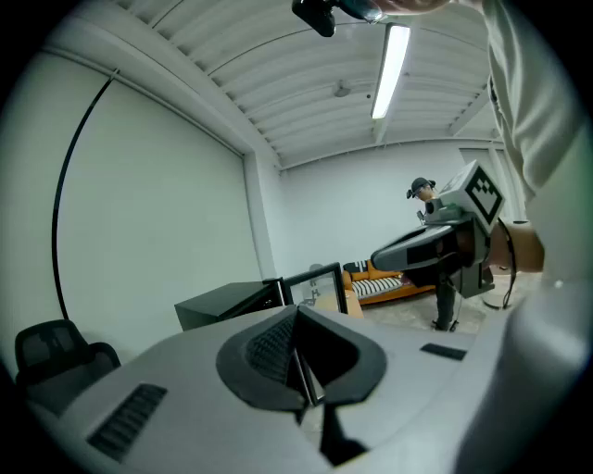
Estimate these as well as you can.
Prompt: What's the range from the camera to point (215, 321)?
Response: Roughly 367 millimetres from the viewpoint.

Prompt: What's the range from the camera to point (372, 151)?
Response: Roughly 2255 millimetres from the viewpoint.

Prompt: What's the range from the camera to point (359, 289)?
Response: Roughly 1952 millimetres from the viewpoint.

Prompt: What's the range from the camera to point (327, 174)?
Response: Roughly 2492 millimetres from the viewpoint.

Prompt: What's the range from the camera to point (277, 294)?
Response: Roughly 694 millimetres from the viewpoint.

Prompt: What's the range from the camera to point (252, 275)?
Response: Roughly 1587 millimetres from the viewpoint.

